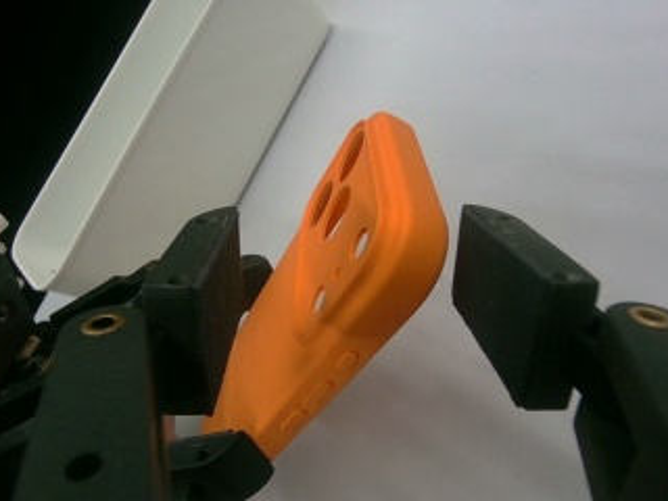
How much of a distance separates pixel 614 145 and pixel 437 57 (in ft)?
0.41

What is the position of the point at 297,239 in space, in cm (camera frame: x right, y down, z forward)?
(-1.4, -0.4, 17.2)

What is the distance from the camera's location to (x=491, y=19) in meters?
0.27

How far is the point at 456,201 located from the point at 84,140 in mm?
277

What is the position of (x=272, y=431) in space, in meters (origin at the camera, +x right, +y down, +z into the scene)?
(-0.017, 0.050, 0.123)

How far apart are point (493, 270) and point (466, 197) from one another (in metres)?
0.15

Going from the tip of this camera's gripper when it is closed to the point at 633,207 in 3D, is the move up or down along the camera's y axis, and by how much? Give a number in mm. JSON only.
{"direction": "up", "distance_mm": 26}

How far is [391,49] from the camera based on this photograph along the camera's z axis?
31.2 cm

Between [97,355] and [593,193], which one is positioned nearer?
[97,355]

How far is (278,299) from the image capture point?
158 millimetres

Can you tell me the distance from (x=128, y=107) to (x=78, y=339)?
1.091 ft

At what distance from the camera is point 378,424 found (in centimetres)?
21.4

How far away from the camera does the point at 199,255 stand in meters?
0.09

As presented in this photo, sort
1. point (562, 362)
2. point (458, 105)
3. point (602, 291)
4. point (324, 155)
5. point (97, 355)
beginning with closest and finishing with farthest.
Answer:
point (97, 355), point (562, 362), point (602, 291), point (458, 105), point (324, 155)

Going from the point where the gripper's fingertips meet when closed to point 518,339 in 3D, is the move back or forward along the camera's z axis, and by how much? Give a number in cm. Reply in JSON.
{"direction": "back", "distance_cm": 2.6}

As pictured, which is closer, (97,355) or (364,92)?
(97,355)

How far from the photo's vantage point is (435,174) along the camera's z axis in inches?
9.89

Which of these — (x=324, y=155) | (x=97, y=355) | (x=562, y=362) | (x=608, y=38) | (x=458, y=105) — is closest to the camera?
(x=97, y=355)

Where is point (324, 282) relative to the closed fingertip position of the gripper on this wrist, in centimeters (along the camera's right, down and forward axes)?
(-0.7, 0.0, 0.2)

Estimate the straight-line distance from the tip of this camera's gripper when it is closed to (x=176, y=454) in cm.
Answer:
7.1

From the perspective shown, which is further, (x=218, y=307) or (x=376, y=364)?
(x=376, y=364)

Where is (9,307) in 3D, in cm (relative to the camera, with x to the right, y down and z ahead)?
(-12.2, 2.2, 16.4)

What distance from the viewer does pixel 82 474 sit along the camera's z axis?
49mm

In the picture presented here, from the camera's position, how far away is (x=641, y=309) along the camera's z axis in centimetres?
7.7

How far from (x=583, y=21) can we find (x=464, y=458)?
22.0cm

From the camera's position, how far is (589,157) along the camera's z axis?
8.14 inches

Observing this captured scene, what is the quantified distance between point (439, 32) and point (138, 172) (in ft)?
0.69
